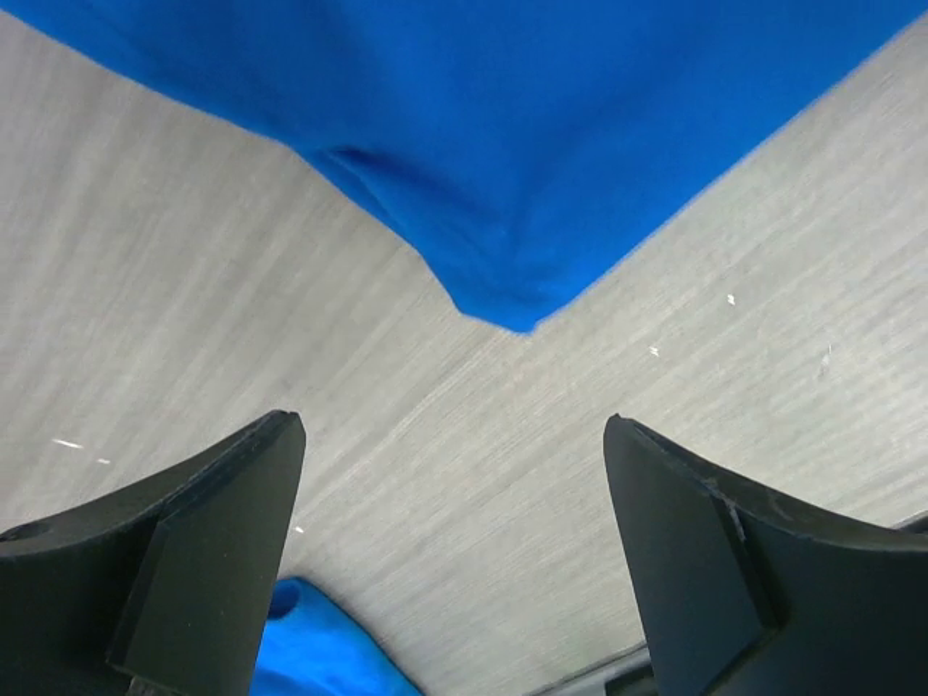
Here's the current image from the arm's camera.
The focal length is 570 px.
(1) what's the forward distance to the blue cloth at (x=524, y=138) from the fingertips along the tool axis
[centimetres]
Solution: 6.8 centimetres.
(2) how much left or right till im lined up with the blue cloth at (x=524, y=138)
[centimetres]
Solution: Right by 2.1 centimetres.
